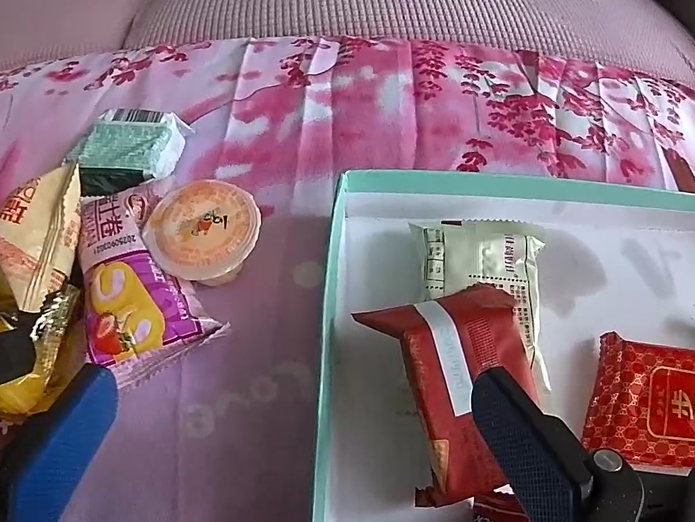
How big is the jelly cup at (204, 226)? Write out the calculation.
Physical size ~ 4.7 cm
Edges: (172, 275), (233, 184)
Apparent size = sqrt((233 - 172)**2 + (275 - 184)**2) = 110 px
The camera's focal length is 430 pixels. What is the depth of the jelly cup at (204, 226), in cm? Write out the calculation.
Depth = focal length * physical size / apparent size = 430 * 4.7 / 110 = 18.4 cm
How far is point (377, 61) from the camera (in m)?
0.289
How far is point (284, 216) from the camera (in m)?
0.214
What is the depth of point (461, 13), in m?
0.332
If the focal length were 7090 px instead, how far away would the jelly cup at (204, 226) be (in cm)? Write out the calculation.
Depth = focal length * physical size / apparent size = 7090 * 4.7 / 110 = 302.9 cm
